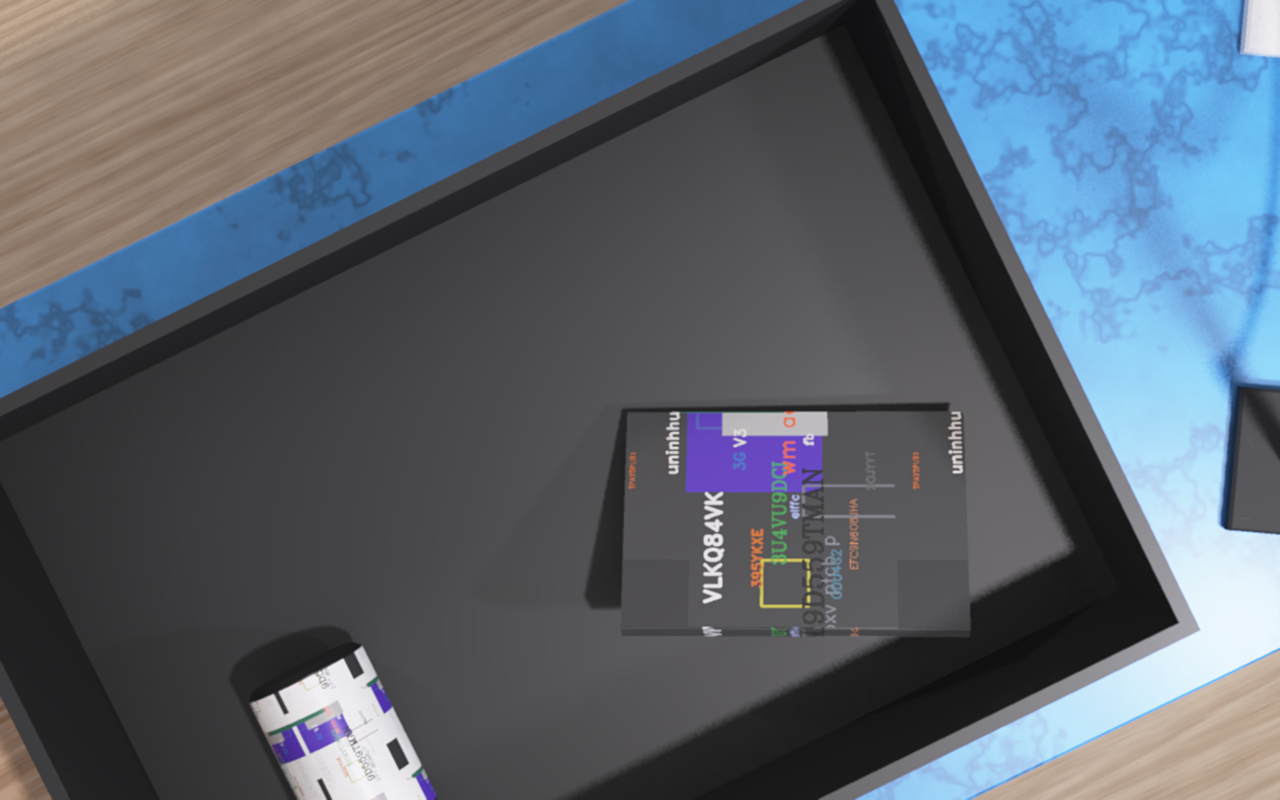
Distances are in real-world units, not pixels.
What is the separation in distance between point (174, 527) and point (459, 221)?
0.836ft

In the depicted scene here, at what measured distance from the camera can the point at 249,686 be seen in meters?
1.508

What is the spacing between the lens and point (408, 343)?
1.502 metres

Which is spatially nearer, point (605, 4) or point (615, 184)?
point (615, 184)

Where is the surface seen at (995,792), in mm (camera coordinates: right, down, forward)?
(319, 352, 2217)

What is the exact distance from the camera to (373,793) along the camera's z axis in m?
1.437

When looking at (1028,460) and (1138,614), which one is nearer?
(1138,614)

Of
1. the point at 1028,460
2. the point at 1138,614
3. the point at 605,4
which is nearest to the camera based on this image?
the point at 1138,614

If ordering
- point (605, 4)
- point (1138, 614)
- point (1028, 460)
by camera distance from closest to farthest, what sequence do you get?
point (1138, 614) < point (1028, 460) < point (605, 4)

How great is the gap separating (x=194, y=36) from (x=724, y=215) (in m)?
0.856

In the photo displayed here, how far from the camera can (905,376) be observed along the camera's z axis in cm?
150.2

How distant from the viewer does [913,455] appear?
4.815 feet

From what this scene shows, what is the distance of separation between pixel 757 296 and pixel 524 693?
280 mm

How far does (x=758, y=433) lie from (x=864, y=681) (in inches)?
6.60

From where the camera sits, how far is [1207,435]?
4.941 ft

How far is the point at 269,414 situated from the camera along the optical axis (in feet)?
4.932

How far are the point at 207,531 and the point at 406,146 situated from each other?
0.264m

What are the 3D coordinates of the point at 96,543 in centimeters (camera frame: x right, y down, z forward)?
(-33.1, 8.7, 150.6)

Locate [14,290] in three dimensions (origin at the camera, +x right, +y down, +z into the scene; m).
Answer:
(-0.558, -0.098, 2.205)

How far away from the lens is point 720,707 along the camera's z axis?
150.8 centimetres

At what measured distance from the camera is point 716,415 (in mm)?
1487

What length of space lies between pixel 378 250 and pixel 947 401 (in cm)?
35.5
